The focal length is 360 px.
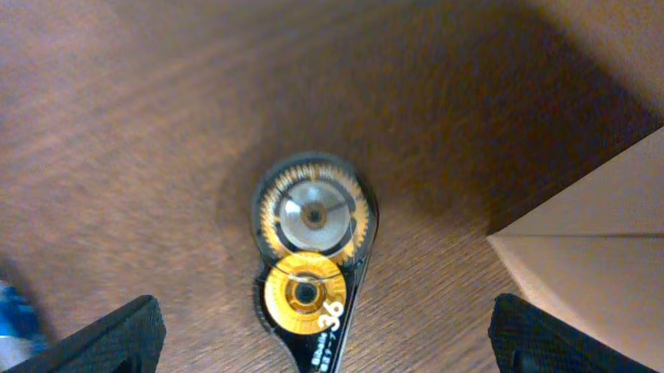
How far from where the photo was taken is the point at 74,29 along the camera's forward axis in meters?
0.152

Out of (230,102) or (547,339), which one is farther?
(230,102)

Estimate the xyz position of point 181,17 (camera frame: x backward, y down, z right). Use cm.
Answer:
(-15.4, -7.3, -6.5)

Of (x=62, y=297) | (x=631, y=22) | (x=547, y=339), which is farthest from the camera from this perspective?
(x=631, y=22)

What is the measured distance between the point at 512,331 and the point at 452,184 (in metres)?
0.071

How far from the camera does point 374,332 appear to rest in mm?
139

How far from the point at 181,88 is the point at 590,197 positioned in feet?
0.569

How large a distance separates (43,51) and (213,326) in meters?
0.136

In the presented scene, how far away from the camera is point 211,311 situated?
138mm

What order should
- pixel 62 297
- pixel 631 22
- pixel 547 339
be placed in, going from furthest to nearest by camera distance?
pixel 631 22, pixel 62 297, pixel 547 339

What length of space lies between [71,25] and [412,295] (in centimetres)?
18.3

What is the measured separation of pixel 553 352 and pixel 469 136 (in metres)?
0.096

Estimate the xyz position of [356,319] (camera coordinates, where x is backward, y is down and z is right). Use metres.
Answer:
(-0.140, 0.052, 0.009)

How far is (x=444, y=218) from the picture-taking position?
14.5 cm

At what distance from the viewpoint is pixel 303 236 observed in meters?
0.131

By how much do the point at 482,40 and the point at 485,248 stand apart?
90mm

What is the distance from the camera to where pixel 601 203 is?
5.50 inches

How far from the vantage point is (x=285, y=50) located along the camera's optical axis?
153 millimetres

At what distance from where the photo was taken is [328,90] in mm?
151

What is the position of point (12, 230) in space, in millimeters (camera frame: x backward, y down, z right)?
(-140, 18, -127)

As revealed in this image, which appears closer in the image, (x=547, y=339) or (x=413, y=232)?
(x=547, y=339)

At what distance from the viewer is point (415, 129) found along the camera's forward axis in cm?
14.9

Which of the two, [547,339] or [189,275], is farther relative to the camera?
[189,275]
